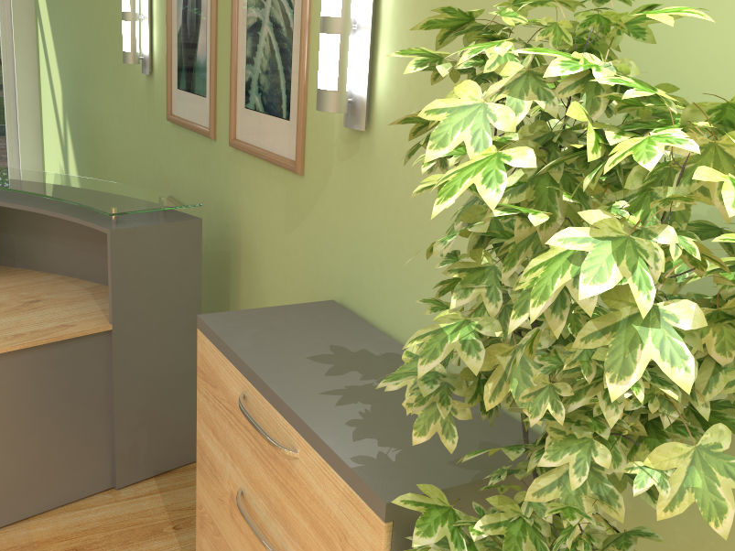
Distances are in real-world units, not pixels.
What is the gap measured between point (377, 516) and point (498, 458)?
0.31 metres

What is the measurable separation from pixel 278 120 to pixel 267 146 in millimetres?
146

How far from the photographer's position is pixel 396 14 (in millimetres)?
2221

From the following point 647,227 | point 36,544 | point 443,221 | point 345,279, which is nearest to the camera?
point 647,227

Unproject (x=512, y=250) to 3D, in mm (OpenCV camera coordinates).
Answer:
(210, -37, 1183)

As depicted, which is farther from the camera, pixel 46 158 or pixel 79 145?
pixel 46 158

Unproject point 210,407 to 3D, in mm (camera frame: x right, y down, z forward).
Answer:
(-463, 391, 2395)

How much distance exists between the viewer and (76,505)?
3.12 m

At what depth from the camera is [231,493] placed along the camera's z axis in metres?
2.30

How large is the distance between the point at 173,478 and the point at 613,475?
2415mm

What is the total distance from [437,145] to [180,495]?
2.58 meters

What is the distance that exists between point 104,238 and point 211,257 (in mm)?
519

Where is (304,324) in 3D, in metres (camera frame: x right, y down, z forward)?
(-0.19, 0.15, 2.42)

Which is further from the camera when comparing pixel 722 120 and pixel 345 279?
pixel 345 279

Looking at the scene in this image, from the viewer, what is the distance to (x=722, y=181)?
35.3 inches

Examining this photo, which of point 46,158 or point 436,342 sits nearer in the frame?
point 436,342

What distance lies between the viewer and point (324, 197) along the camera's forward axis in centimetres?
270

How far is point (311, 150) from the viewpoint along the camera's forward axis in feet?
9.02

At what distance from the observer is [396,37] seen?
2231mm

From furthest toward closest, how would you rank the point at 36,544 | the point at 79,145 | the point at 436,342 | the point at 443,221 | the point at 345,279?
the point at 79,145 > the point at 36,544 > the point at 345,279 > the point at 443,221 > the point at 436,342

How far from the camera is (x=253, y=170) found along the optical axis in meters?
3.22

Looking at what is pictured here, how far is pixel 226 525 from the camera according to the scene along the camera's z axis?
236 centimetres

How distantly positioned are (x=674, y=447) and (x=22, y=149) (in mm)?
8043
